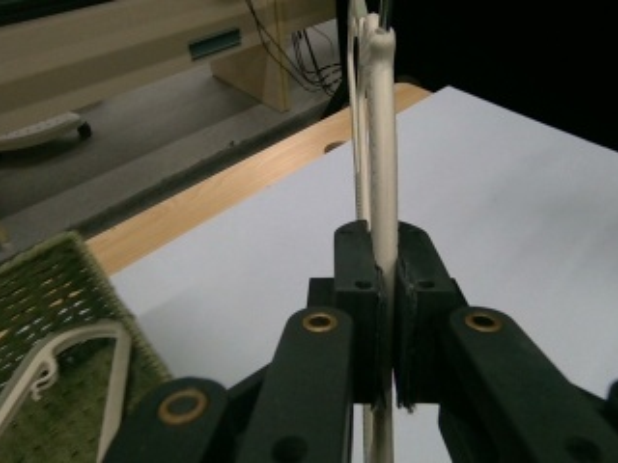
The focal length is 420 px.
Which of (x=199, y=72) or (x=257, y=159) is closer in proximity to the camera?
(x=257, y=159)

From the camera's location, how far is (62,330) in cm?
35.8

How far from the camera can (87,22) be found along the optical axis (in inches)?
48.80

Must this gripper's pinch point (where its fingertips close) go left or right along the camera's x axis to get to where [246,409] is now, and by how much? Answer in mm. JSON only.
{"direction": "left", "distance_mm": 26}

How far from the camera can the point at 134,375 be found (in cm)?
36.4

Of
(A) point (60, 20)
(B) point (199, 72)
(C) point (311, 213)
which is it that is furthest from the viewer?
(B) point (199, 72)

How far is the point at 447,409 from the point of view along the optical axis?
77 mm

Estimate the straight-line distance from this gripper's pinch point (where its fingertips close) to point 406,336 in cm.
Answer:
3.5

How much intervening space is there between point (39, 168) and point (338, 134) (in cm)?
148.3

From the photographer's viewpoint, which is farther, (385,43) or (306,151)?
(306,151)

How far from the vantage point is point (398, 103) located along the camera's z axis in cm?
71.7

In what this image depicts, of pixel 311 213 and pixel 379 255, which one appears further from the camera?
pixel 311 213

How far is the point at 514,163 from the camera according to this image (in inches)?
21.76

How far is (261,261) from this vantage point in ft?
1.494

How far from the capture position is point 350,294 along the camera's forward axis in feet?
0.256

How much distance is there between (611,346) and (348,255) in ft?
1.271

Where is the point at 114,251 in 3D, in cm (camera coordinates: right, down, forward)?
(-22.7, 2.4, 50.5)

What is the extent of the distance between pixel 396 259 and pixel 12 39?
1.427 meters

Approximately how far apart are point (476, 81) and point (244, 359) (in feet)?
3.492

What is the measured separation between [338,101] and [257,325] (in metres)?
1.414

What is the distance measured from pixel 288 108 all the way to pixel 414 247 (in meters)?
1.883

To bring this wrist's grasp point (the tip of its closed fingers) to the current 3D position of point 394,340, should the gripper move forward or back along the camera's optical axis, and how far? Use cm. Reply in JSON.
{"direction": "back", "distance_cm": 2.6}

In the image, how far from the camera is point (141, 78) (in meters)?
1.417

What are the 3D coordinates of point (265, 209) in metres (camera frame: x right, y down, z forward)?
(-0.052, -0.027, 0.516)

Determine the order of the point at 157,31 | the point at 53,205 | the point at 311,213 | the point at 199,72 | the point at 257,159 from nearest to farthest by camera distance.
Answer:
the point at 311,213, the point at 257,159, the point at 157,31, the point at 53,205, the point at 199,72

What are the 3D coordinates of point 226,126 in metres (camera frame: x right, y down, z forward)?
(-0.348, -0.450, 1.818)

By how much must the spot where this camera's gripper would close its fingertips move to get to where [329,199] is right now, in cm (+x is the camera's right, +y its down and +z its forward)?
(0.9, -4.7, 40.8)
